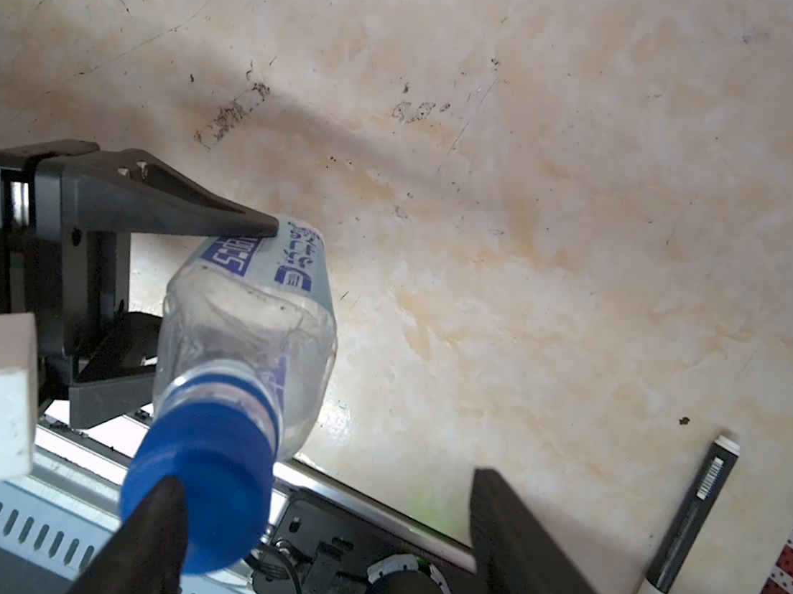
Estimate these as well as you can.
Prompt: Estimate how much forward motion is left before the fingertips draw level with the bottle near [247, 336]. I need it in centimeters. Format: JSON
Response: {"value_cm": 5.8}

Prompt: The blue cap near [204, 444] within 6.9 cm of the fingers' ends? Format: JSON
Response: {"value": true}

